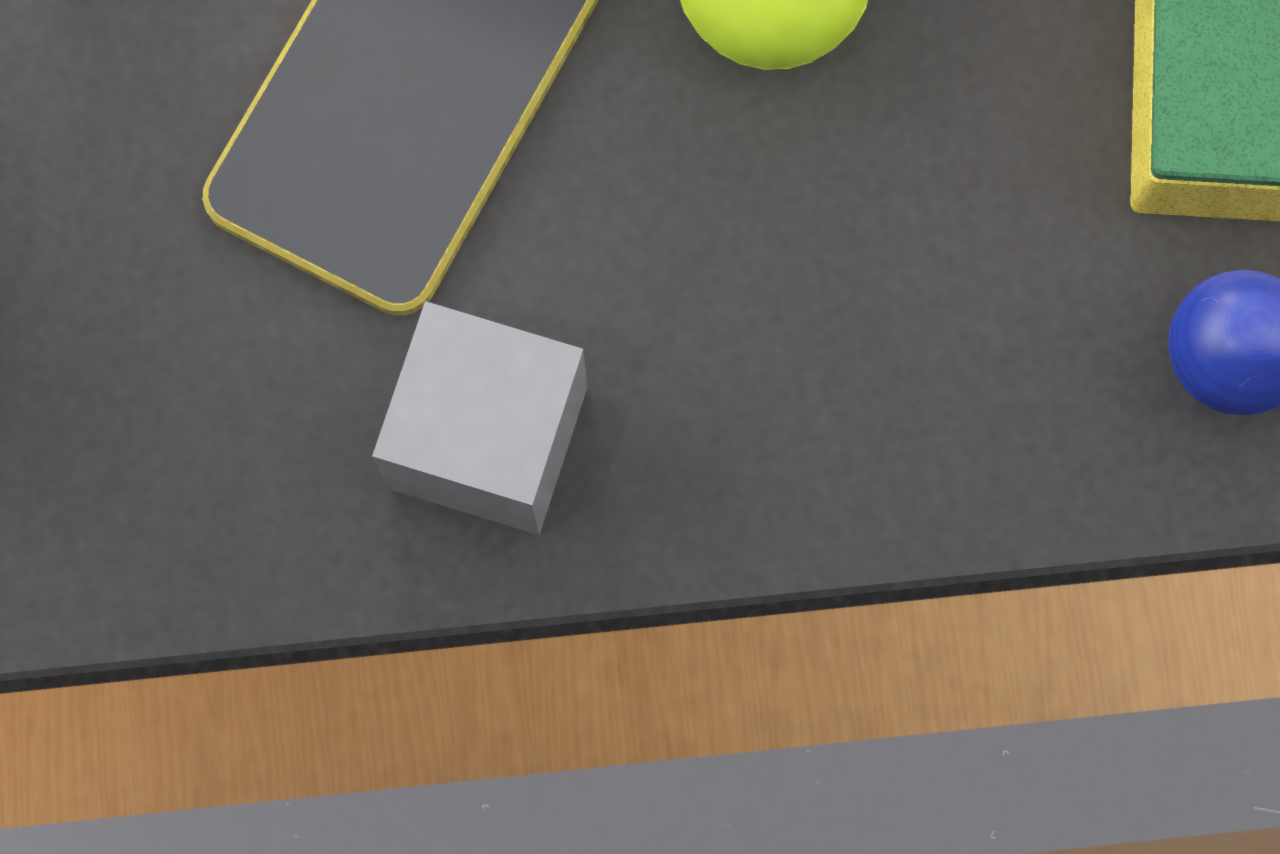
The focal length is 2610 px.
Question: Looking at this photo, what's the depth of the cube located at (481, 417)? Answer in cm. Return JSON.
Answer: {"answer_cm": 73.8}

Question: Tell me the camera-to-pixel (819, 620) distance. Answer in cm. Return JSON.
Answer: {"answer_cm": 170.8}

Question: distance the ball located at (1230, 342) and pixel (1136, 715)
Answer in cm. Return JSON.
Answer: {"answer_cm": 35.8}

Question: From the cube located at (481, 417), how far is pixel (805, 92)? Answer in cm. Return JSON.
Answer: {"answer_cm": 15.6}

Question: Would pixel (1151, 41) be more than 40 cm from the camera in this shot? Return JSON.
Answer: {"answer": true}

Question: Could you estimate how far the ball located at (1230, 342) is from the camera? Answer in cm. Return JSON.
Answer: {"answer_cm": 74.9}

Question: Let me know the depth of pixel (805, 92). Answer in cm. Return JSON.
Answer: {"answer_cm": 80.9}

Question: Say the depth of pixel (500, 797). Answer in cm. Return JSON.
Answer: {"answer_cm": 40.7}

